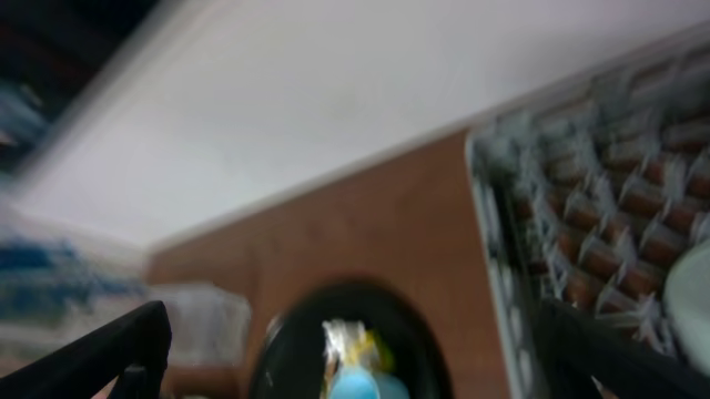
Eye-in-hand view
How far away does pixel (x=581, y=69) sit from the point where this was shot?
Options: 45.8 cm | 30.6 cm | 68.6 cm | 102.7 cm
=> 45.8 cm
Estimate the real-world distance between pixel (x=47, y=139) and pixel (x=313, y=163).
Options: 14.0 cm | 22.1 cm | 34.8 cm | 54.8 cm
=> 54.8 cm
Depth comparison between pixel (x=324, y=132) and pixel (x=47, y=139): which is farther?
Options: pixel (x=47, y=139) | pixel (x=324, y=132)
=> pixel (x=47, y=139)
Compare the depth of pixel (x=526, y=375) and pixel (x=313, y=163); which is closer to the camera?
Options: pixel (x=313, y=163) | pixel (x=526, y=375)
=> pixel (x=526, y=375)
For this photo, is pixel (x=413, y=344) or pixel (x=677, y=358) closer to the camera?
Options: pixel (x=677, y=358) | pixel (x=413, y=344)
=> pixel (x=677, y=358)
